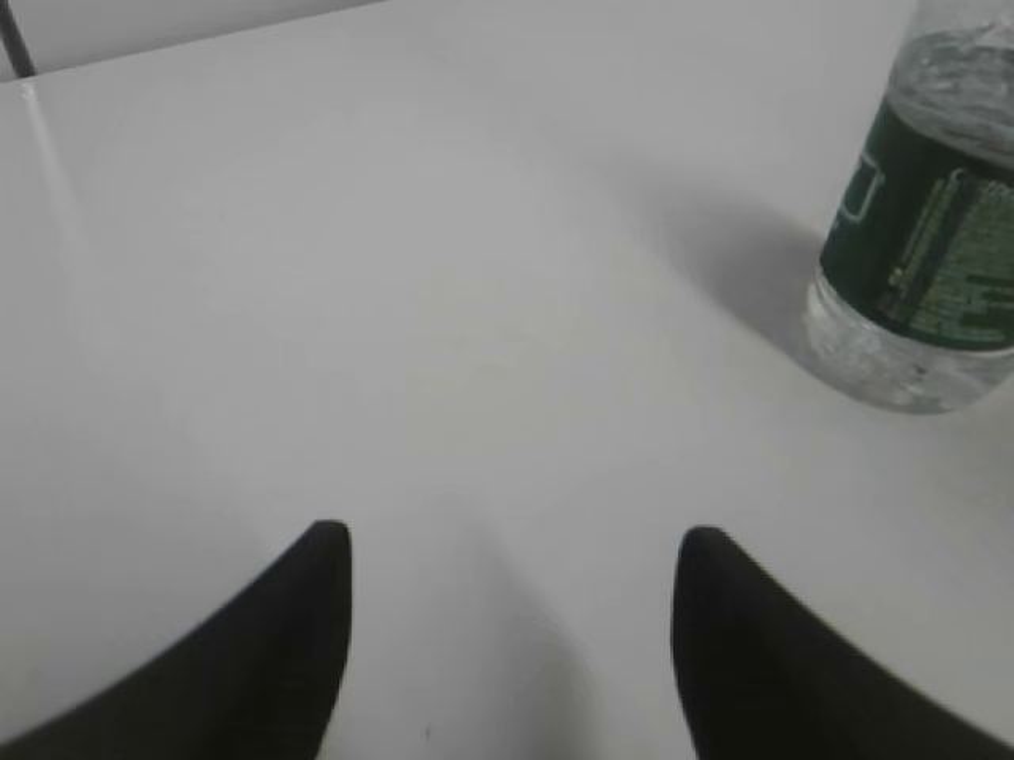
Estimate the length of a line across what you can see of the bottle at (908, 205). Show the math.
True size ≈ 9.8 cm
Edges: (908, 37), (908, 412)
Apparent size = 412 - 37 = 375 px
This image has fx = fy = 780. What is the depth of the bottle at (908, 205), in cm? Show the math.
Depth = focal length × true size / apparent size = 780 × 9.8 / 375 = 20.4 cm
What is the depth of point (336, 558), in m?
0.106
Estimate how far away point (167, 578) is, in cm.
17.6
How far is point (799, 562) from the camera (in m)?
0.183
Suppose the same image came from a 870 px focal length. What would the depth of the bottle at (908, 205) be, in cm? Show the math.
Depth = focal length × true size / apparent size = 870 × 9.8 / 375 = 22.7 cm
